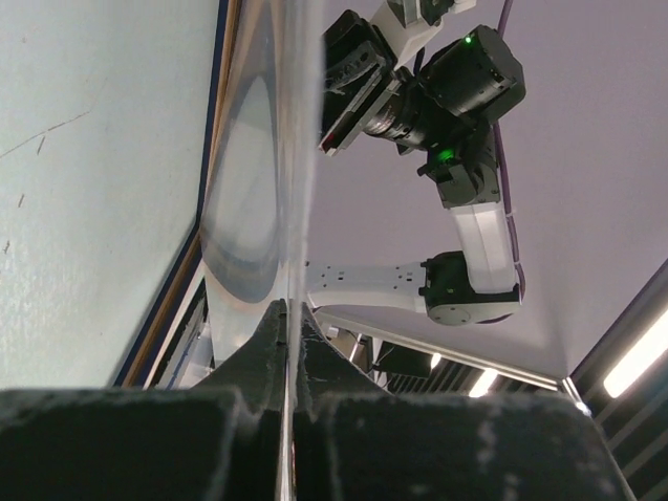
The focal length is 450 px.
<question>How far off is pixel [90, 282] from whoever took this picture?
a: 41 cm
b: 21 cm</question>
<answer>b</answer>
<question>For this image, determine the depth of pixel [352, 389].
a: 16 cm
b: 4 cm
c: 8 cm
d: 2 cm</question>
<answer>c</answer>
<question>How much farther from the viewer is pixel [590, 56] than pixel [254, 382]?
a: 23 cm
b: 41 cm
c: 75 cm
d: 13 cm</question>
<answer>c</answer>
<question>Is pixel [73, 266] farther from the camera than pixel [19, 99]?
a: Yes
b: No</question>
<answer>a</answer>
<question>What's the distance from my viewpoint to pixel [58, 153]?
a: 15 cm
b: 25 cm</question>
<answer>a</answer>
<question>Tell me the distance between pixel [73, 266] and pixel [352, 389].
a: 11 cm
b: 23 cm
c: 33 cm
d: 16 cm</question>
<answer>d</answer>
